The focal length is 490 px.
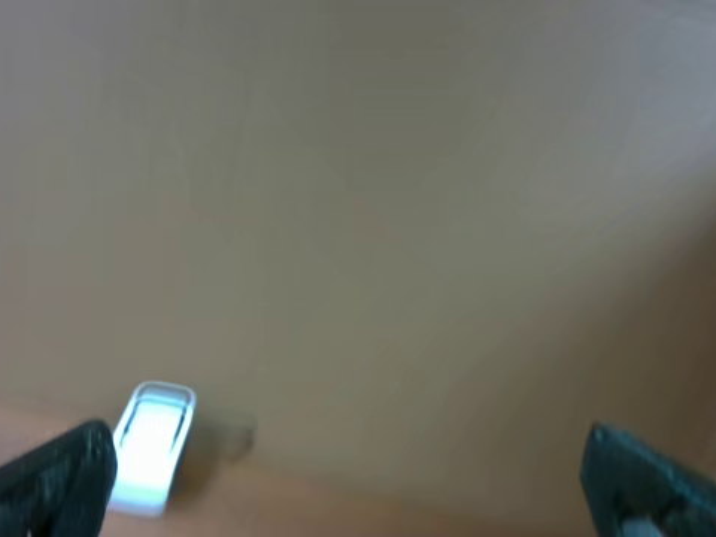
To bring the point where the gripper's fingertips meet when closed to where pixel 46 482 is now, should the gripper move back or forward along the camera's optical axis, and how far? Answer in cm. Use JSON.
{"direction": "back", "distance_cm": 2.2}

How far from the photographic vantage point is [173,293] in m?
0.67

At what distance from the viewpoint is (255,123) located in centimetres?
59.4

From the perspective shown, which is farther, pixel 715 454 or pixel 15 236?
pixel 715 454

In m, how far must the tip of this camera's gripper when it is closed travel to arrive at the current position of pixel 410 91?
0.54

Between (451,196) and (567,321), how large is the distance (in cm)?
23.6

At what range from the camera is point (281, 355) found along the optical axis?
0.69 meters

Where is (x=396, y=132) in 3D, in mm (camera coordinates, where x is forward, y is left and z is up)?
(591, -46, 167)

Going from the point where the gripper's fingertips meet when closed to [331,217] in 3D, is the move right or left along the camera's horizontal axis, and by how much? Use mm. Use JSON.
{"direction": "left", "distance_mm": 32}

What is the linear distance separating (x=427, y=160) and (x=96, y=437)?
1.821ft

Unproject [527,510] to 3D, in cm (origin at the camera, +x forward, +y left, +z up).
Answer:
(74.4, -26.0, -37.2)

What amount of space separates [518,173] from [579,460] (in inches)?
17.18

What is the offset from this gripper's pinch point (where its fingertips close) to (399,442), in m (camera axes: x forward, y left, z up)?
(0.625, -0.063, -0.223)

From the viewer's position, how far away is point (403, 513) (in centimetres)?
71.2

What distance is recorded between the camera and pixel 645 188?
602mm

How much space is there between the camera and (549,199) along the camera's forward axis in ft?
2.00

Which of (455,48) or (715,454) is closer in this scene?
(455,48)

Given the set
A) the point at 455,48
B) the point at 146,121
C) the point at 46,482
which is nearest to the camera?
the point at 46,482

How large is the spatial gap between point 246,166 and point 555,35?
0.40m

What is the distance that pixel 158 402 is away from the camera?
26.66 inches

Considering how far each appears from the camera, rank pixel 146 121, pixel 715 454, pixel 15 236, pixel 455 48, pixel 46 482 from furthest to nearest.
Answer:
pixel 715 454 → pixel 15 236 → pixel 146 121 → pixel 455 48 → pixel 46 482

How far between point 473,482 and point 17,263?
0.73 meters

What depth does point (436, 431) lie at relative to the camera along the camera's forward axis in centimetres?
71.3

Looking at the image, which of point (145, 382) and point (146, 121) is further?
point (145, 382)

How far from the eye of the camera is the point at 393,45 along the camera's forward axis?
0.56 m

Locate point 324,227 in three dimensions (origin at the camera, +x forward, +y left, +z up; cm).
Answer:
(63.1, 4.4, 5.4)

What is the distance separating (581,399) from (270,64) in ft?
2.00
